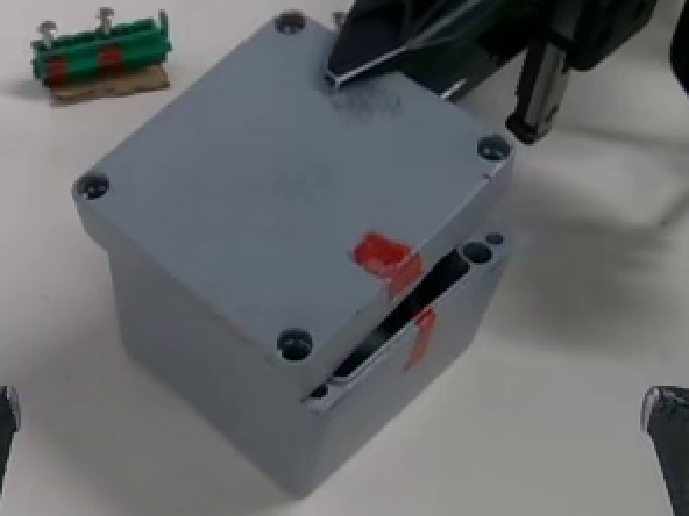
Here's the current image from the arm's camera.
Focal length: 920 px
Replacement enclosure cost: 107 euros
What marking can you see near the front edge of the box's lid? A red painted patch
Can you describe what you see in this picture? A grey box with its lid slightly ajar sits on a pale surface, with a green part behind it and black gripper parts reaching in from the edges.
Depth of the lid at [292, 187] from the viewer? 20.8 cm
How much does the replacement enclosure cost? The replacement enclosure costs 107 euros.
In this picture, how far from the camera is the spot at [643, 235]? 29.9 cm
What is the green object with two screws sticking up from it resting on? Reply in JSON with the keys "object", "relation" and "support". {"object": "green part with screws", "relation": "on", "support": "flat brown piece"}
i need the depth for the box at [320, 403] 19.1 cm
